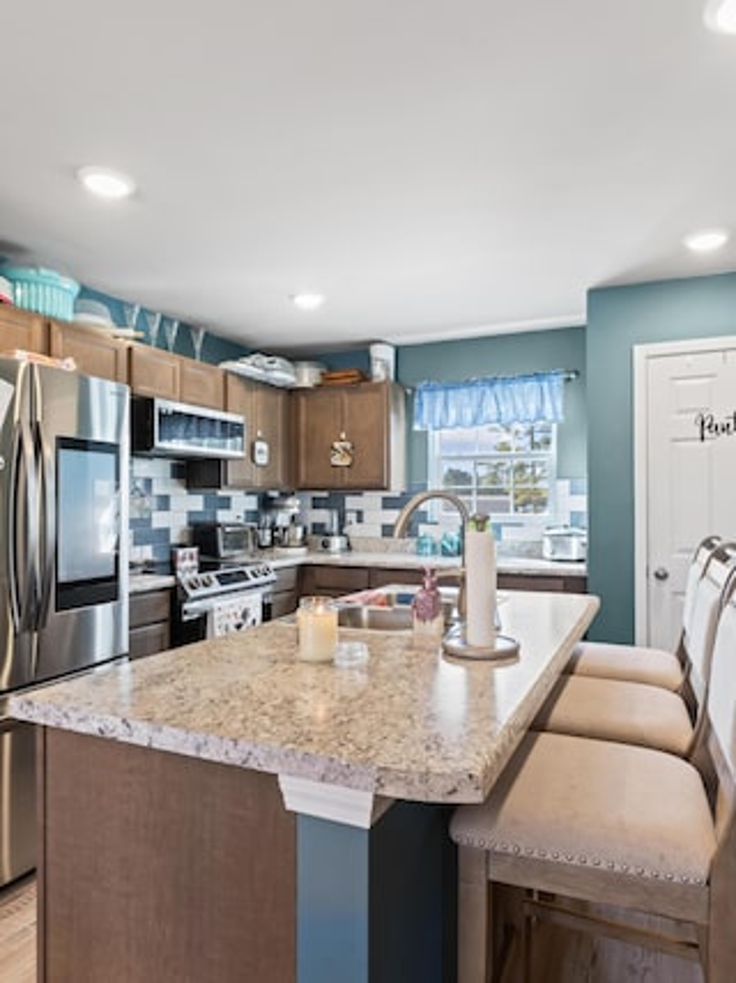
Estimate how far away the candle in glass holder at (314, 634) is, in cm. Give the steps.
Edge pixels: (317, 596), (317, 663)
Physical size ≈ 15.1 cm
Size in the image = 663 − 596 = 67 px
Focal length ≈ 660 px
Distance = focal length × physical size ÷ size in the image = 660 × 15.1 ÷ 67 = 148.7 cm
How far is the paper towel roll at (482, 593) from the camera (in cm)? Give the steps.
Edge pixels: (479, 528), (480, 648)
Physical size ≈ 27.8 cm
Size in the image = √((480 − 479)² + (648 − 528)²) = 120 px
Distance = focal length × physical size ÷ size in the image = 660 × 27.8 ÷ 120 = 152.9 cm
